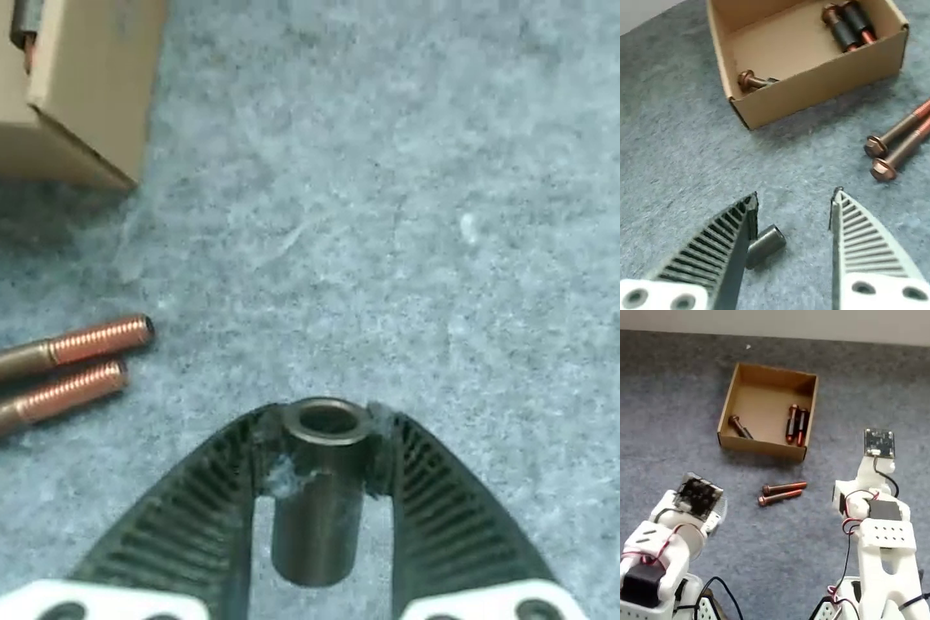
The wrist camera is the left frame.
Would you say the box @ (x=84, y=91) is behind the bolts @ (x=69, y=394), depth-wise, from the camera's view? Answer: no
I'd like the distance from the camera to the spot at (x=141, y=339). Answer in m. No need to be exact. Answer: 0.18 m or so.
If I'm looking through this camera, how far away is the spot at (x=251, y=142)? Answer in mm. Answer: The spot at (x=251, y=142) sits about 184 mm away.
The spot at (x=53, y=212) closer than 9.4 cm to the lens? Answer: no
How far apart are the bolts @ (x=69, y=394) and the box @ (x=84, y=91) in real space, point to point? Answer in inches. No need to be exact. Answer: I'd say 3 in.
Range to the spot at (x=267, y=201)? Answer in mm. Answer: That's 182 mm.
